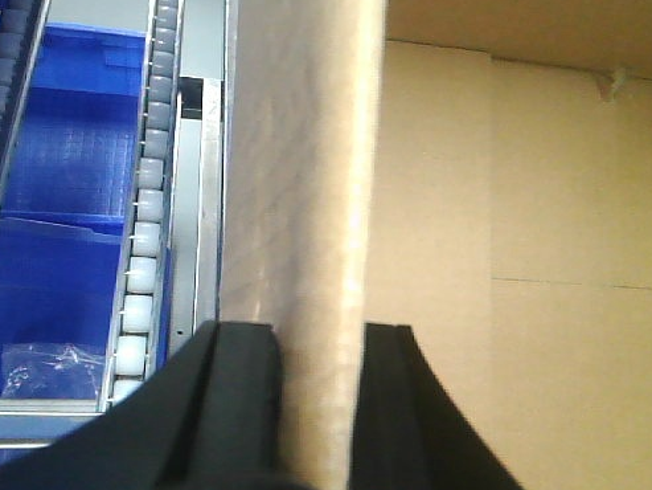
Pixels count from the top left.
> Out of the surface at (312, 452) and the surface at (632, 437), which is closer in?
The surface at (312, 452)
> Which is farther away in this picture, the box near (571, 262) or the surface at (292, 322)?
The box near (571, 262)
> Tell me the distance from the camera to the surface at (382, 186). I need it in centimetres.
34.9 centimetres
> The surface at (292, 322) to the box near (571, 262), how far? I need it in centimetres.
30.1 centimetres
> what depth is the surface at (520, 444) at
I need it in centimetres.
34.9 centimetres
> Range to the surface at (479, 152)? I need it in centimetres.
36.0 centimetres
